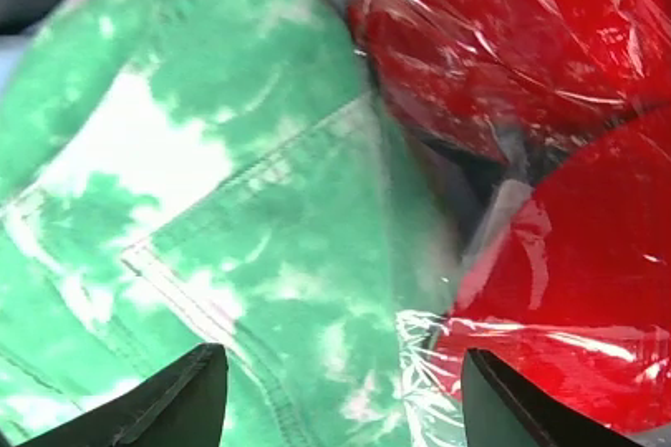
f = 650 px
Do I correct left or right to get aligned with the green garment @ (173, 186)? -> Easy: left.
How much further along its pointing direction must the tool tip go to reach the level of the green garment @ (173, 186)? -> Looks like 9.6 centimetres.
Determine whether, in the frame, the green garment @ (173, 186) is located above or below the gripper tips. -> In the frame, the green garment @ (173, 186) is above the gripper tips.
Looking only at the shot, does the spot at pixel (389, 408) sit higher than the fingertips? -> No.
